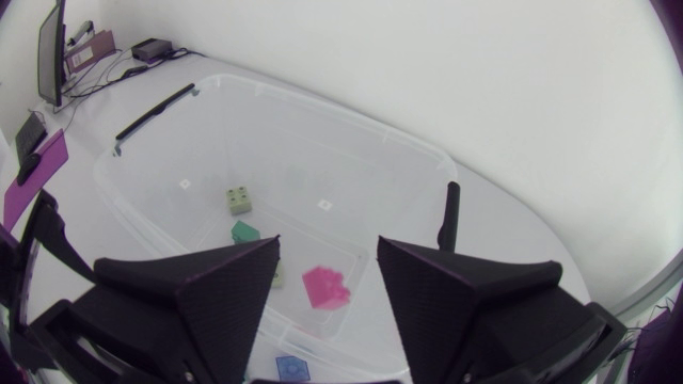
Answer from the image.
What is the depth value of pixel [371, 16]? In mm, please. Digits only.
393
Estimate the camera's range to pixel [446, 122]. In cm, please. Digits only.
46
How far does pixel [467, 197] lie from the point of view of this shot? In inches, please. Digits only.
17
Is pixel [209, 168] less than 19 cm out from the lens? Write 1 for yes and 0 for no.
0
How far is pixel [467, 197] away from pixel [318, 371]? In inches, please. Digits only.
15
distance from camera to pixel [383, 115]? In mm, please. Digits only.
532
